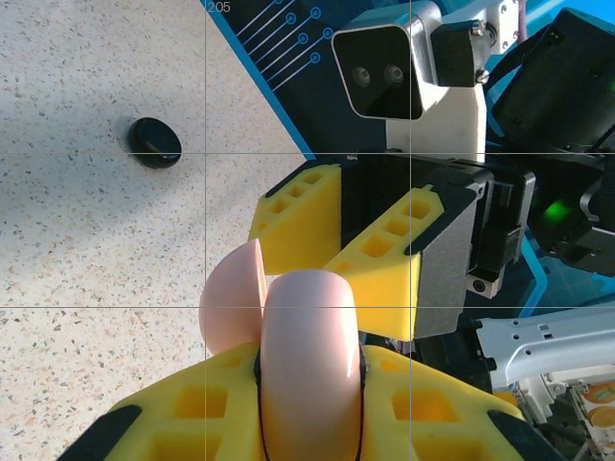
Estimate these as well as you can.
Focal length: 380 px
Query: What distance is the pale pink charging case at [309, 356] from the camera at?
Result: 0.067 meters
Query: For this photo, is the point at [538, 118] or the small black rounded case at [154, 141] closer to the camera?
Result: the point at [538, 118]
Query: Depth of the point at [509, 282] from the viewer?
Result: 0.665 meters
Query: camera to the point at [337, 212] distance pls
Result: 0.187 meters
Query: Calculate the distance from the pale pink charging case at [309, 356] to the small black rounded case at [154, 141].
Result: 0.313 meters
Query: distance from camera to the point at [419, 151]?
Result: 0.189 meters
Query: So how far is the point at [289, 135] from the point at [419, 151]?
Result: 0.466 meters
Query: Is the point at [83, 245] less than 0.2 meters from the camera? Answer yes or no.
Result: no
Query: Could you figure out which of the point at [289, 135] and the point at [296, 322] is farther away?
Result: the point at [289, 135]
